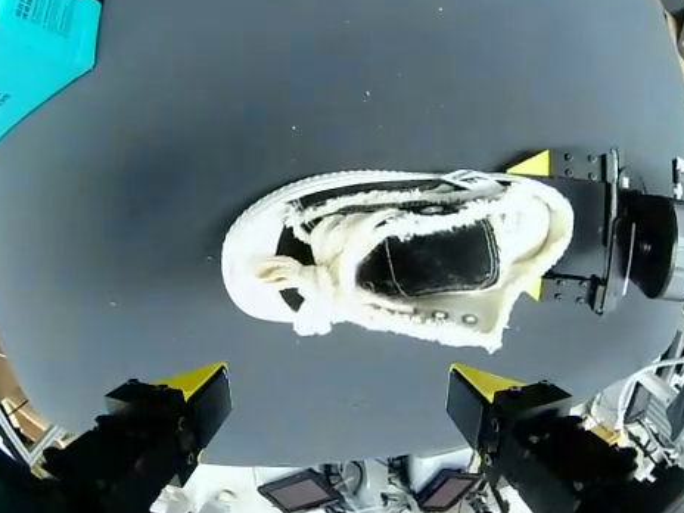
Input: Which is closer to where the photo was taken from, the point at <117, 379> or the shoe at <397, 260>? Use a full sentence.
Output: Comparing the point at <117, 379> with the shoe at <397, 260>, the nearer to the camera is the shoe at <397, 260>.
Input: At what distance from the camera does the point at <512, 298> appear? Roughly is fine. Use a full sentence.
Output: From the lens, the point at <512, 298> is about 18 cm away.
Input: How far away does the point at <463, 70> sit from the point where this was shot? Roughly is fine. Use a full sentence.
Output: Looking through the camera, the point at <463, 70> is about 21 cm away.
Input: Along the viewing direction, how far away is the point at <431, 39>? Roughly is fine. Use a full sentence.
Output: In camera coordinates, the point at <431, 39> has a depth of 20 cm.
Input: how much farther is the point at <381, 137> compared to the point at <435, 224>
Roughly is fine. Use a full sentence.
Output: Relative to the point at <435, 224>, the point at <381, 137> is further back by 7 cm.
Input: How far does the camera sit from the point at <264, 86>? Roughly is fine. Tell me briefly.
Output: The scene depth at the point at <264, 86> is 21 cm.
Input: distance the shoe at <397, 260> and the point at <463, 70>
Roughly is fine. Use a full sentence.
Output: The estimated distance from the point at <463, 70> to the shoe at <397, 260> is 18 cm.
